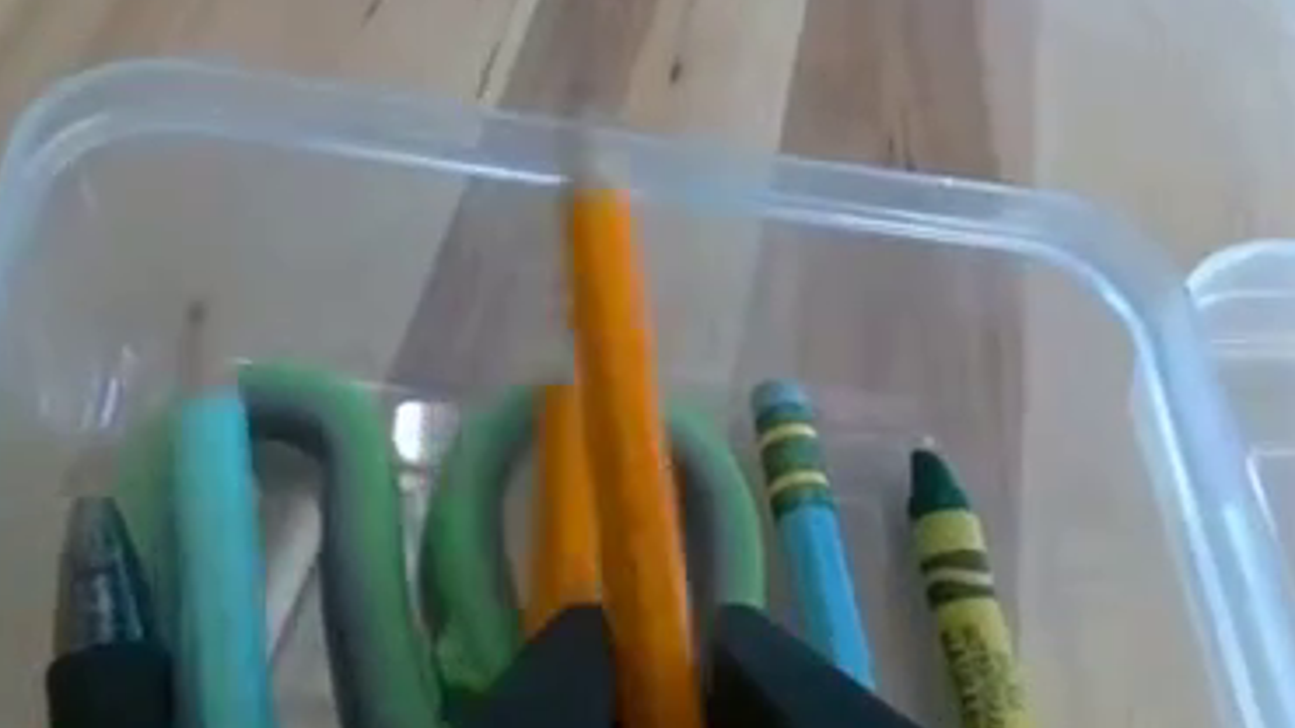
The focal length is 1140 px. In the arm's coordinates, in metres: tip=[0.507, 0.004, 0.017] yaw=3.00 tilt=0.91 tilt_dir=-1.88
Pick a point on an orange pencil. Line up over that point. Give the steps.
Orange pencil: at (645, 582)
Where the gripper would land: (606, 701)
Gap right in the image: about -0.007 m (measured parallel to the ground, though from here the point appears right of the landing spot)
Gap up in the image: about -0.002 m
Image right, in the arm's axes = (cos(yaw), sin(yaw)) = (cos(3.00), sin(3.00)) = (-0.990, 0.141)
Image up, in the arm's axes = (-sin(yaw), cos(yaw)) = (-0.141, -0.990)
Move = gap right * image right + gap up * image up = -0.007 * (-0.990, 0.141) + (-0.002) * (-0.141, -0.990) = (0.007, 0.001) m
New position = tip + move = (0.507, 0.004) + (0.007, 0.001) = (0.514, 0.005) m
Distance to move = sqrt(0.007^2 + 0.001^2) = 0.007 m
Lined up already (within 0.02 m)? 0.007 < 0.02, so yes
